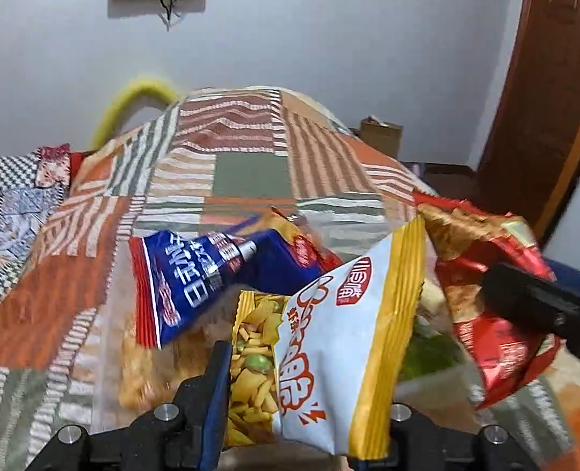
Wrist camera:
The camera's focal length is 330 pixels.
Operator: the blue snack bag at x=197, y=280 further than 6 cm from cam
True or false?
Robot: True
Operator: which of the point at x=501, y=145 and the point at x=95, y=356 does the camera see from farther away
Use a full sentence.
Robot: In terms of distance to the camera, between the point at x=501, y=145 and the point at x=95, y=356 the larger belongs to the point at x=501, y=145.
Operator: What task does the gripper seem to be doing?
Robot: Moving snack bags into or out of a bin
Operator: How much larger is the depth of the point at x=306, y=175 than that of the point at x=439, y=410? Use a full sentence.
Robot: The additional distance from the camera to the point at x=306, y=175, beyond the point at x=439, y=410, is 27.5 cm.
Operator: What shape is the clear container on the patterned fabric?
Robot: It is a rectangular, open-topped box.
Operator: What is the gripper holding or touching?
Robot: The gripper is holding a yellow-and-white snack bag with red lettering.
Operator: Which is nearer to the camera, would you say: the point at x=472, y=24 or the yellow-and-white snack bag at x=331, y=349? Use a full sentence.
Robot: Depth-wise, of the point at x=472, y=24 and the yellow-and-white snack bag at x=331, y=349, the nearer is the yellow-and-white snack bag at x=331, y=349.
